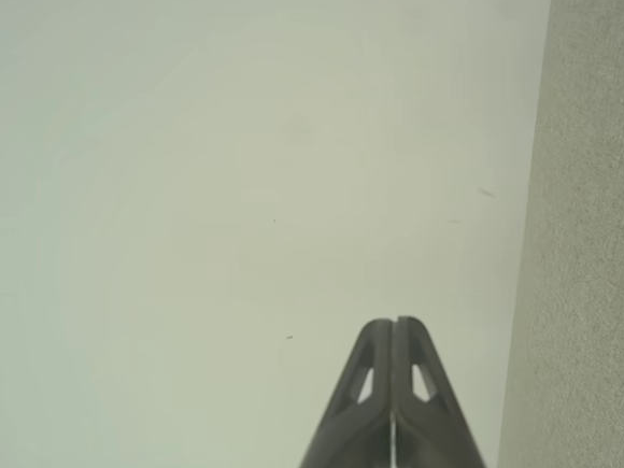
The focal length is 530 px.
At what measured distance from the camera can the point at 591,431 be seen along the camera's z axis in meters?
0.258

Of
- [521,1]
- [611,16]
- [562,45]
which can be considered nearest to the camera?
[611,16]

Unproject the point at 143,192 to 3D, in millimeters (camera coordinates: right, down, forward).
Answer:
(-152, -36, 540)

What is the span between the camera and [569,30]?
336 millimetres

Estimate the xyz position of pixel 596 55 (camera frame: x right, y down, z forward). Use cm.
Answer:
(15.6, -10.0, 28.5)

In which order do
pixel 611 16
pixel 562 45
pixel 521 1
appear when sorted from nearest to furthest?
pixel 611 16
pixel 562 45
pixel 521 1

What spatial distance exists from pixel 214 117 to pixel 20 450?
0.434 metres

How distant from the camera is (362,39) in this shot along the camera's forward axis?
1.623ft

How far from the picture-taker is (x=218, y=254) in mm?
554

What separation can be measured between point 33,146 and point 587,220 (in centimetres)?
47.5

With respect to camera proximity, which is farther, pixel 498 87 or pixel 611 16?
pixel 498 87

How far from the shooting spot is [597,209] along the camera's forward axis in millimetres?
269

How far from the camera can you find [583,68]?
30.6cm

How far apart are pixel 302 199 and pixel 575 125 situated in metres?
0.278

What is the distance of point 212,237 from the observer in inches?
21.66

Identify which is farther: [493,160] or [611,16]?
[493,160]

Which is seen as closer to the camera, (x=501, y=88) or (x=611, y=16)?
(x=611, y=16)

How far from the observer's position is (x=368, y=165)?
521 mm

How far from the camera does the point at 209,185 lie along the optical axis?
536 mm

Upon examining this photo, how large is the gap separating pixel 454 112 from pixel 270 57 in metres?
0.171

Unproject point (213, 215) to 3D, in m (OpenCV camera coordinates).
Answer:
(-0.091, -0.016, 0.543)

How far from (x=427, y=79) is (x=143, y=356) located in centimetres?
40.3

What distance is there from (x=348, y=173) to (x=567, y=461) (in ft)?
1.079
